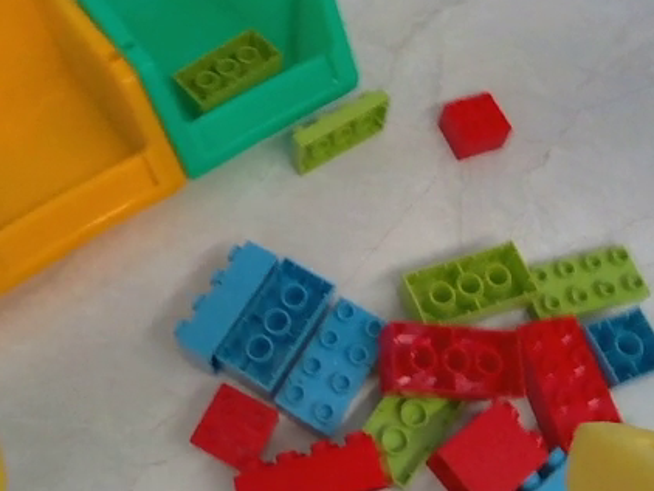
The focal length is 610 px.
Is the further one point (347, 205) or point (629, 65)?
point (629, 65)

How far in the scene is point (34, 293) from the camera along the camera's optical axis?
326mm

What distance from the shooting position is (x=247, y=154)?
0.374m

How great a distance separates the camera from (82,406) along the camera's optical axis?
30.1 centimetres

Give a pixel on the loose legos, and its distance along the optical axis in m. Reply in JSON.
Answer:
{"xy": [411, 387], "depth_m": 0.279}

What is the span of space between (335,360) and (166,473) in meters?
0.098

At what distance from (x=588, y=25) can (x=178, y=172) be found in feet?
1.016

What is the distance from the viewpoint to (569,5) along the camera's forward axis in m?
0.446

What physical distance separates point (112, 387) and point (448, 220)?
0.208 metres

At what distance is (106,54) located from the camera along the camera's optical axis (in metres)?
0.302

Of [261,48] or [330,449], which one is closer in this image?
[330,449]

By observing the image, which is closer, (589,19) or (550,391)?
(550,391)

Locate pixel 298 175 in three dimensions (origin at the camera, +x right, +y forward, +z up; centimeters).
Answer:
(-1.8, 36.9, 4.2)

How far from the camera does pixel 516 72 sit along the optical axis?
41.5 cm

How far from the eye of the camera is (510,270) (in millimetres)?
335

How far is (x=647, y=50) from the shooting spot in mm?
429

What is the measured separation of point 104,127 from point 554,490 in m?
0.314

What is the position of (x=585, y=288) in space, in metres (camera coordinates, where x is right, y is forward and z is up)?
(0.135, 0.331, -0.023)
